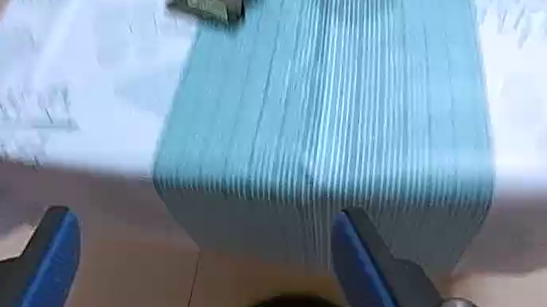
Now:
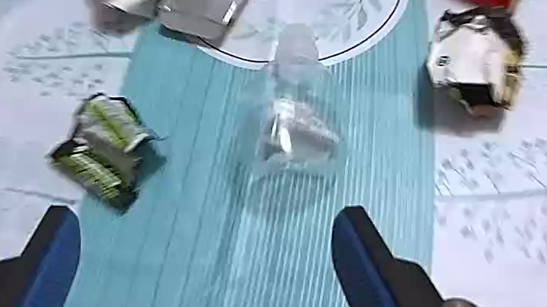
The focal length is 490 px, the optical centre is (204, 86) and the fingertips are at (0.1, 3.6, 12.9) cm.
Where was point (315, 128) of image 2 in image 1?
out of view
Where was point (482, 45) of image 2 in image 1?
out of view
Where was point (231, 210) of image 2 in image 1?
[322, 20]
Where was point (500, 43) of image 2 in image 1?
out of view
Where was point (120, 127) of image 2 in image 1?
out of view
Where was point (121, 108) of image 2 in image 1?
out of view
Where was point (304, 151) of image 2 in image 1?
out of view
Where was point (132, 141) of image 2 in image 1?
out of view
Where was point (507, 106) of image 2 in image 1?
out of view
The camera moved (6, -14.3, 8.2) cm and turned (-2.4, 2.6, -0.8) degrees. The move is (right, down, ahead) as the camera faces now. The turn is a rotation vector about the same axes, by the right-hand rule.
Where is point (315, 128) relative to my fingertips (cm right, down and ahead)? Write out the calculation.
Same point in image 1: out of view, so can't triangulate
Depth ~ 29.1 cm
Right of the camera ~ 6.7 cm
Down from the camera ~ 2.6 cm
Offset = (right, down, depth) - fingertips = (6.7, 2.6, 29.1) - (0.1, 3.6, 12.9) = (6.6, -1.0, 16.2) cm
Between the fingers? no
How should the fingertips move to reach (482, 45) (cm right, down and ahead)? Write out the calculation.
Same point in image 1: out of view, so can't triangulate
Depth ~ 26.7 cm
Right of the camera ~ 17.2 cm
Down from the camera ~ -2.5 cm
Offset = (right, down, depth) - fingertips = (17.2, -2.5, 26.7) - (0.1, 3.6, 12.9) = (17.1, -6.1, 13.8) cm
Between the fingers? no
